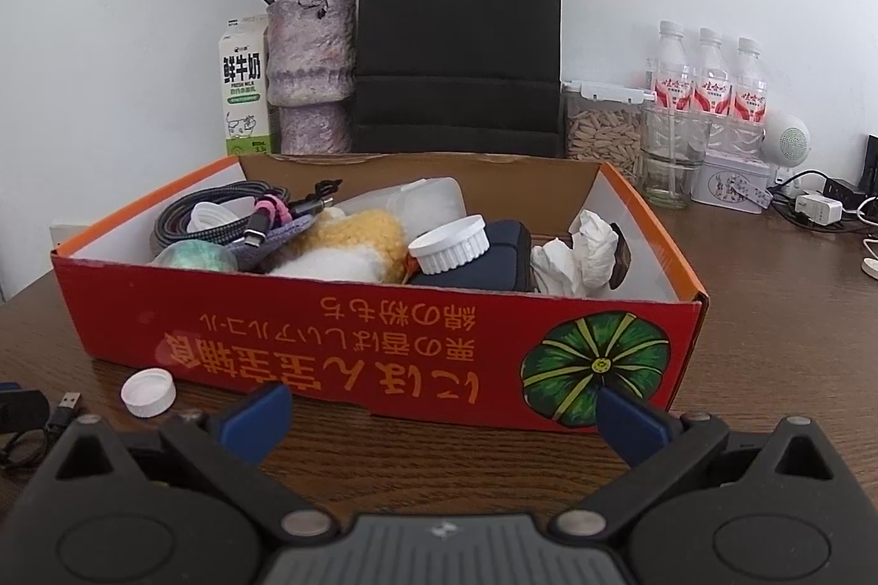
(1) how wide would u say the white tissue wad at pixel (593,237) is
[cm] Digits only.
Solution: 2.6
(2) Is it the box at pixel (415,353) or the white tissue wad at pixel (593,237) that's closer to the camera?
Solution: box
